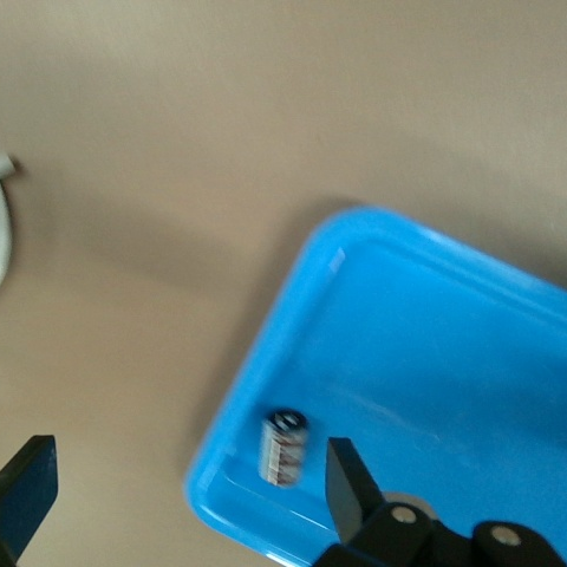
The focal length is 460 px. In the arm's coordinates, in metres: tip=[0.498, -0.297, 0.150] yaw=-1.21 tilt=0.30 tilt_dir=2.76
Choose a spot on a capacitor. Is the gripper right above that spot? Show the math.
Capacitor: at (284, 447)
Where the gripper would land: (251, 310)
Gap right in the picture ≈ 0.025 m
Gap up in the picture ≈ -0.085 m
Picture right, in the arm's axes = (cos(yaw), sin(yaw)) = (cos(-1.21), sin(-1.21)) = (0.353, -0.936)
Picture up, in the arm's axes = (-sin(yaw), cos(yaw)) = (0.936, 0.353)
Move = gap right * picture right + gap up * picture up = 0.025 * (0.353, -0.936) + (-0.085) * (0.936, 0.353) = (-0.071, -0.053) m
Goal = tip + move = (0.498, -0.297) + (-0.071, -0.053) = (0.427, -0.350) m
Length of the move = sqrt((-0.071)^2 + (-0.053)^2) = 0.089 m
Lined up (within 0.02 m)? 0.089 >= 0.02, so no
